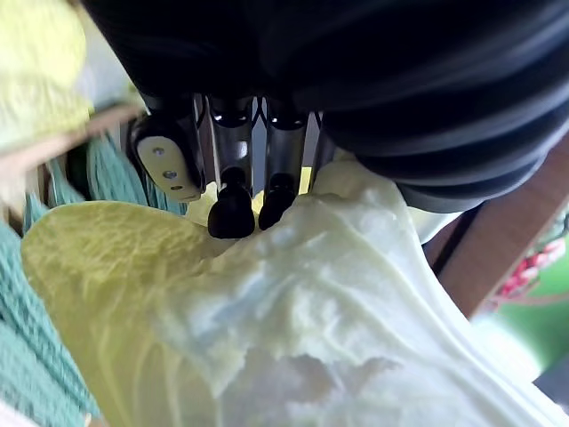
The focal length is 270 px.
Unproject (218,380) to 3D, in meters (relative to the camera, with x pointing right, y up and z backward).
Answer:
(-0.019, -0.041, -0.070)

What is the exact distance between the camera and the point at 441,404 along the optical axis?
0.065 metres

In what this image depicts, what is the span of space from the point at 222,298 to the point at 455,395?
0.065 metres

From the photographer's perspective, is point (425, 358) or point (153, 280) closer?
point (425, 358)

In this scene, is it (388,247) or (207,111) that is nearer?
(388,247)

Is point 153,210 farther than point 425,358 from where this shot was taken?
Yes

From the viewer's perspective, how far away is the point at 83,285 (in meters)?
0.098

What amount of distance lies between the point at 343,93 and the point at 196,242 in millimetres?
73

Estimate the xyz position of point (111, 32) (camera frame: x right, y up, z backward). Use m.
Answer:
(-0.044, 0.046, -0.064)

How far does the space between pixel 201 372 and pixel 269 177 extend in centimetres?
7.3

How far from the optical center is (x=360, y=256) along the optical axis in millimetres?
79

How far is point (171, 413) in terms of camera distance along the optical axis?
0.073 meters

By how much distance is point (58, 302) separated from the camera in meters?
0.098

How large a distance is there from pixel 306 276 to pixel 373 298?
2.0 centimetres

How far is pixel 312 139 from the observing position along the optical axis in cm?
10.6

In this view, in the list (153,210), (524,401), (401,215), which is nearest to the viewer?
(524,401)

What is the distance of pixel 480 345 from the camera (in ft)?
0.218

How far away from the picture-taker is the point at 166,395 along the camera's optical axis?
0.073 m

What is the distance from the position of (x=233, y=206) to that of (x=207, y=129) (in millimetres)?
38

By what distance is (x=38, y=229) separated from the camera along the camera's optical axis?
0.114 m

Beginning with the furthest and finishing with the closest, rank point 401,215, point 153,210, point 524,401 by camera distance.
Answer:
point 153,210 → point 401,215 → point 524,401

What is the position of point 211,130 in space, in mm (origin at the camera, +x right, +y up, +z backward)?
(-33, 38, -110)

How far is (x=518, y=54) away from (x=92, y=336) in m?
0.127
